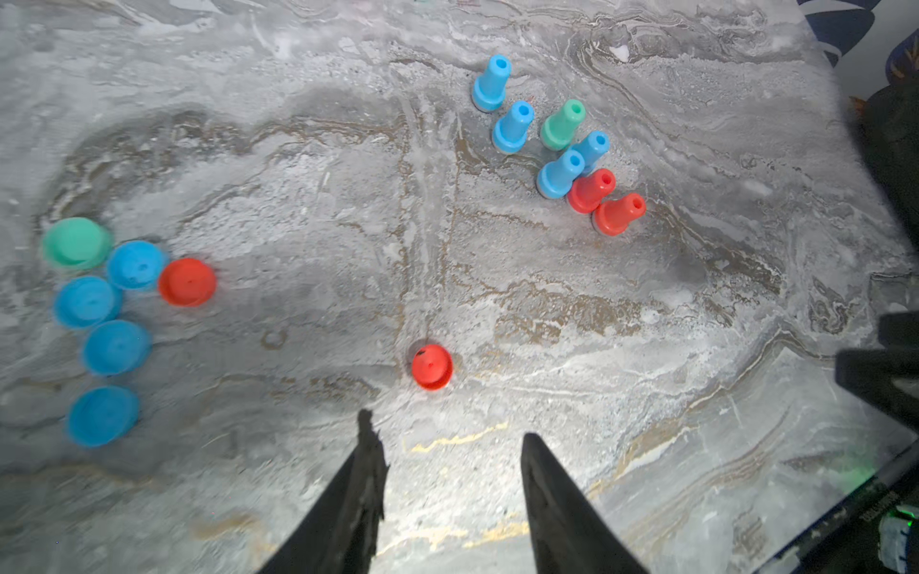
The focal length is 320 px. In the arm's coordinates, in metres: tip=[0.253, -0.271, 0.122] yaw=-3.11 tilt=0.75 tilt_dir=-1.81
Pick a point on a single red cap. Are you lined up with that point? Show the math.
Single red cap: at (432, 366)
Going straight down, the gripper lands at: (410, 404)
Gap right in the picture ≈ 0.013 m
Gap up in the picture ≈ 0.021 m
Picture right, in the arm's axes = (cos(yaw), sin(yaw)) = (cos(-3.11), sin(-3.11)) = (-1.000, -0.032)
Picture up, in the arm's axes = (-sin(yaw), cos(yaw)) = (0.032, -1.000)
Move = gap right × picture right + gap up × picture up = 0.013 × (-1.000, -0.032) + 0.021 × (0.032, -1.000) = (-0.012, -0.021) m
New position = tip + move = (0.253, -0.271) + (-0.012, -0.021) = (0.241, -0.292) m
Length of the move = √((-0.012)² + (-0.021)²) = 0.024 m
Lined up (within 0.02 m)? 0.024 ≥ 0.02, so no
